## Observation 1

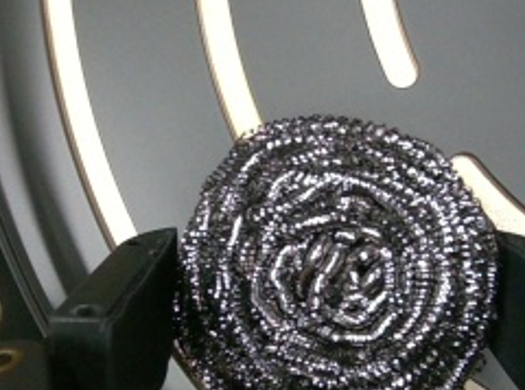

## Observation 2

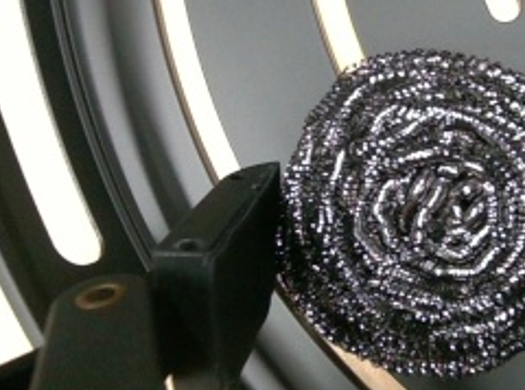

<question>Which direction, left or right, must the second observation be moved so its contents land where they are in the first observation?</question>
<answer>left</answer>
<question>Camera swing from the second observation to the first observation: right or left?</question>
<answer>right</answer>
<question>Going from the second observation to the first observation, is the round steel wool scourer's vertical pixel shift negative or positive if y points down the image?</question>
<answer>positive</answer>
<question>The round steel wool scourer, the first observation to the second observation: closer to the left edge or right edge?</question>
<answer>right edge</answer>
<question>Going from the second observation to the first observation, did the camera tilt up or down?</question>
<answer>up</answer>
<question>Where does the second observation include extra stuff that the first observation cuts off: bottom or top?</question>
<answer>bottom</answer>
